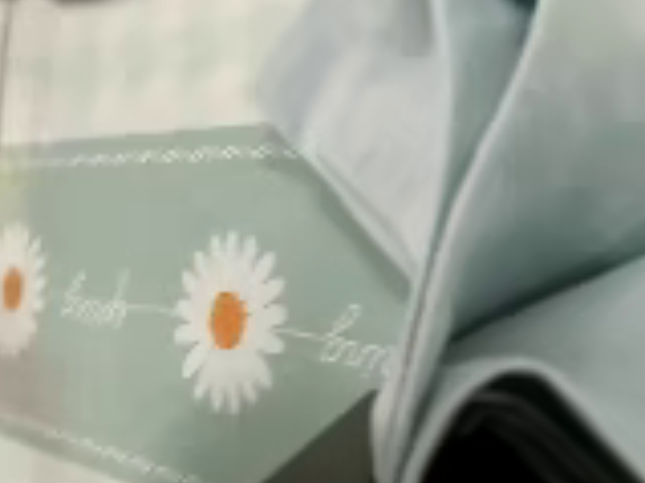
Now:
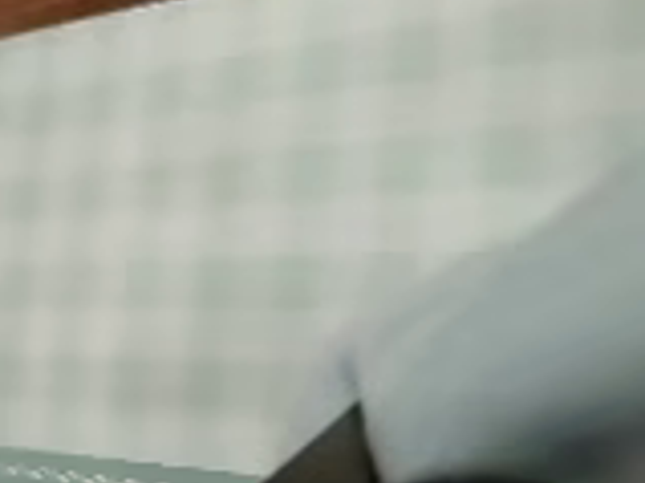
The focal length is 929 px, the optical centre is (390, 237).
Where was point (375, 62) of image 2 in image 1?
out of view
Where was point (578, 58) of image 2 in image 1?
out of view
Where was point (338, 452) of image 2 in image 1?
on the gripper
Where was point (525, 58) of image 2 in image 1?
out of view
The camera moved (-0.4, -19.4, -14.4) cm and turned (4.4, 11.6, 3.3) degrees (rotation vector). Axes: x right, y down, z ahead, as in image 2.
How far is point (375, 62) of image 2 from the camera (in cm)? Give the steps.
Match in image 1: out of view, so can't triangulate
Depth by eye ≈ 65.6 cm
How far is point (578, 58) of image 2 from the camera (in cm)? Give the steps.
Match in image 1: out of view, so can't triangulate
Depth by eye ≈ 57.6 cm
